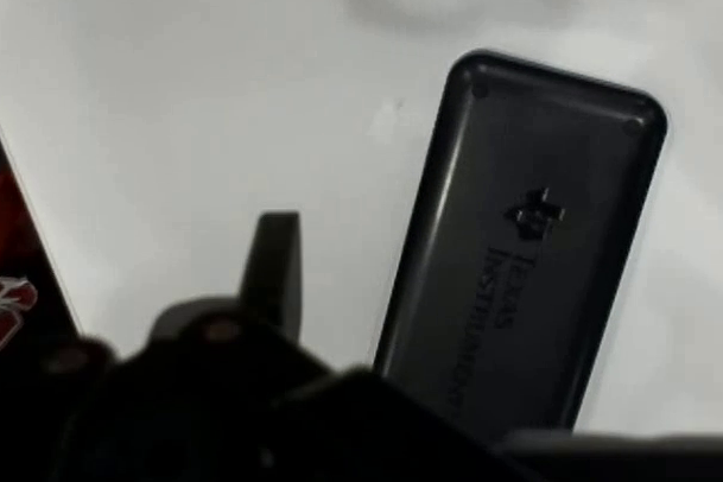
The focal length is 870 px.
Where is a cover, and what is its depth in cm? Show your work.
Position in the image: (520, 239)
Edge pixels: (409, 224), (620, 281)
Size in the image = sqrt((620 - 409)^2 + (281 - 224)^2) = 219 px
Real size ≈ 8.5 cm
Depth = focal length * real size / size in the image = 870 * 8.5 / 219 = 33.8 cm
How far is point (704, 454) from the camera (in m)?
0.094
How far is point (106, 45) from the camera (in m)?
0.361
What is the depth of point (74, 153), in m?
0.374
